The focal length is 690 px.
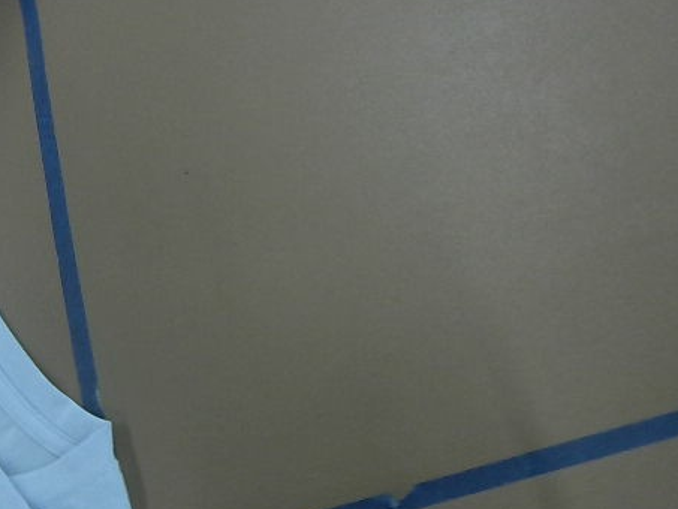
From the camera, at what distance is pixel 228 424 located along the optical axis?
31.8 cm

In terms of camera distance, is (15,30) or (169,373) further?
(15,30)

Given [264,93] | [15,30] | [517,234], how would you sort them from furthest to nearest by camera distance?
1. [15,30]
2. [264,93]
3. [517,234]

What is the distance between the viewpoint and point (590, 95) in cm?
33.9

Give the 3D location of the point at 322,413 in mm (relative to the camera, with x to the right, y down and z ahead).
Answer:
(-8, 72, 312)

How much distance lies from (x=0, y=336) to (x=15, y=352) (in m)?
0.013

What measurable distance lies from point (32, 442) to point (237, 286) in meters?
0.126

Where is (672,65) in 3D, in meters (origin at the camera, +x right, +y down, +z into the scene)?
(0.158, -0.089, 0.337)

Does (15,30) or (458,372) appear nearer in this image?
(458,372)

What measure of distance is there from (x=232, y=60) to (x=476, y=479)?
249 mm

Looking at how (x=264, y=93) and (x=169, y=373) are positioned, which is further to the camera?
(x=264, y=93)

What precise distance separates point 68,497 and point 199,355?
0.090 m

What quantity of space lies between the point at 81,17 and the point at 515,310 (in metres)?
0.300

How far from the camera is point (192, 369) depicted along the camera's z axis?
329 mm

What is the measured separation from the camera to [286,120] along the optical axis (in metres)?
0.363

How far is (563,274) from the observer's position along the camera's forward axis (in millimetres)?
314

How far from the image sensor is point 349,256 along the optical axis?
334 millimetres

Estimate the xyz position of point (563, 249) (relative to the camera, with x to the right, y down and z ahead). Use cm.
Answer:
(10.1, -0.2, 31.8)

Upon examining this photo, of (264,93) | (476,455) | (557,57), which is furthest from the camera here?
(264,93)

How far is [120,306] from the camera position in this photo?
346 millimetres

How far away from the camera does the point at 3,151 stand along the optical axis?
0.388 m

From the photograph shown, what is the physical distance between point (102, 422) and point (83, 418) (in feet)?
0.038

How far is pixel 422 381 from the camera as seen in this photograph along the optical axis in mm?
310
